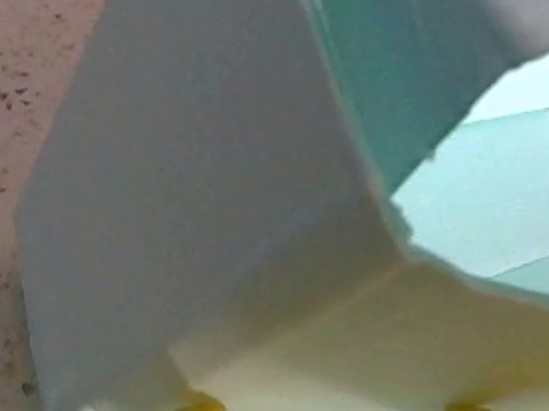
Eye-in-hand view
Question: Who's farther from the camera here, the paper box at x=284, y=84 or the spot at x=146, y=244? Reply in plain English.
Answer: Looking at the paper box at x=284, y=84 and the spot at x=146, y=244, the one further back is the spot at x=146, y=244.

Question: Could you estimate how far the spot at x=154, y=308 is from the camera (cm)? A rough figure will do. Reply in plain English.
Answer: Seen from the camera, the spot at x=154, y=308 lies at a depth of 9 cm.

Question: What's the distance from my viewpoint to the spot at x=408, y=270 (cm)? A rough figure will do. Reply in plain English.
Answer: The spot at x=408, y=270 is at a depth of 6 cm.

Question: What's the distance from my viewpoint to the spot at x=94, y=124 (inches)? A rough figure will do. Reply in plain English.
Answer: From the viewpoint of this photo, the spot at x=94, y=124 is 4 in away.

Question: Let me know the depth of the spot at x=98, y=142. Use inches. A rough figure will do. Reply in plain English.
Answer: From where the picture was taken, the spot at x=98, y=142 is about 4 in away.

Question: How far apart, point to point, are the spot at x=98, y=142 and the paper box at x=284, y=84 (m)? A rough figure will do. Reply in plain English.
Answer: Measured in 3D, the distance from the spot at x=98, y=142 to the paper box at x=284, y=84 is 0.04 m.

